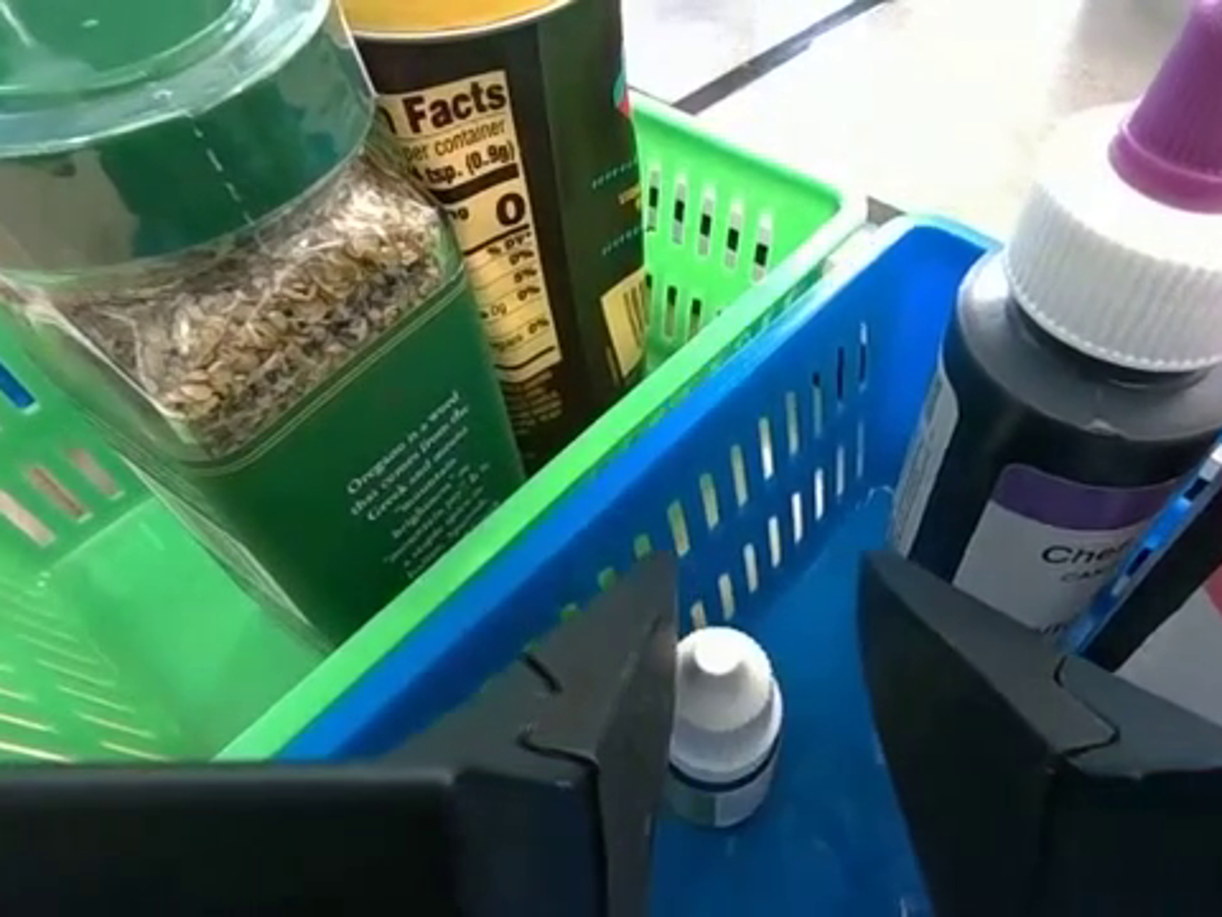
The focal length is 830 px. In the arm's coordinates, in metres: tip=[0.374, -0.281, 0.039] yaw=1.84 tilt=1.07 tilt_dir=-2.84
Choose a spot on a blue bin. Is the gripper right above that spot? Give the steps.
Blue bin: pixel (737, 485)
Where the gripper would land: (779, 733)
Gap right in the picture ≈ -0.006 m
Gap up in the picture ≈ 0.026 m
Picture right, in the arm's axes = (cos(yaw), sin(yaw)) = (cos(1.84), sin(1.84)) = (-0.266, 0.964)
Picture up, in the arm's axes = (-sin(yaw), cos(yaw)) = (-0.964, -0.266)
Move = gap right * picture right + gap up * picture up = -0.006 * (-0.266, 0.964) + 0.026 * (-0.964, -0.266) = (-0.023, -0.013) m
New position = tip + move = (0.374, -0.281) + (-0.023, -0.013) = (0.351, -0.294) m
Length of the move = sqrt((-0.023)^2 + (-0.013)^2) = 0.026 m
Lined up (within 0.02 m)? 0.026 >= 0.02, so no
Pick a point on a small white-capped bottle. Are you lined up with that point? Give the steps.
Small white-capped bottle: pixel (724, 722)
Where the gripper would land: (779, 733)
Gap right in the picture ≈ -0.008 m
Gap up in the picture ≈ -0.013 m
Picture right, in the arm's axes = (cos(yaw), sin(yaw)) = (cos(1.84), sin(1.84)) = (-0.266, 0.964)
Picture up, in the arm's axes = (-sin(yaw), cos(yaw)) = (-0.964, -0.266)
Move = gap right * picture right + gap up * picture up = -0.008 * (-0.266, 0.964) + (-0.013) * (-0.964, -0.266) = (0.015, -0.004) m
New position = tip + move = (0.374, -0.281) + (0.015, -0.004) = (0.389, -0.285) m
Length of the move = sqrt(0.015^2 + (-0.004)^2) = 0.016 m
Lined up (within 0.02 m)? 0.016 < 0.02, so yes
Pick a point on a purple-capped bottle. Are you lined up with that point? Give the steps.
Purple-capped bottle: pixel (1093, 383)
Where the gripper would land: (779, 733)
Gap right in the picture ≈ 0.032 m
Gap up in the picture ≈ 0.006 m
Picture right, in the arm's axes = (cos(yaw), sin(yaw)) = (cos(1.84), sin(1.84)) = (-0.266, 0.964)
Picture up, in the arm's axes = (-sin(yaw), cos(yaw)) = (-0.964, -0.266)
Move = gap right * picture right + gap up * picture up = 0.032 * (-0.266, 0.964) + 0.006 * (-0.964, -0.266) = (-0.014, 0.029) m
New position = tip + move = (0.374, -0.281) + (-0.014, 0.029) = (0.360, -0.252) m
Length of the move = sqrt((-0.014)^2 + 0.029^2) = 0.032 m
Lined up (within 0.02 m)? 0.032 >= 0.02, so no
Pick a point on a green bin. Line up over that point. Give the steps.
Green bin: pixel (49, 612)
Where the gripper would land: (779, 733)
Gap right in the picture ≈ -0.133 m
Gap up in the picture ≈ 0.018 m
Picture right, in the arm's axes = (cos(yaw), sin(yaw)) = (cos(1.84), sin(1.84)) = (-0.266, 0.964)
Picture up, in the arm's axes = (-sin(yaw), cos(yaw)) = (-0.964, -0.266)
Move = gap right * picture right + gap up * picture up = -0.133 * (-0.266, 0.964) + 0.018 * (-0.964, -0.266) = (0.018, -0.133) m
New position = tip + move = (0.374, -0.281) + (0.018, -0.133) = (0.392, -0.414) m
Length of the move = sqrt(0.018^2 + (-0.133)^2) = 0.134 m
Already lined up (within 0.02 m)? 0.134 >= 0.02, so no
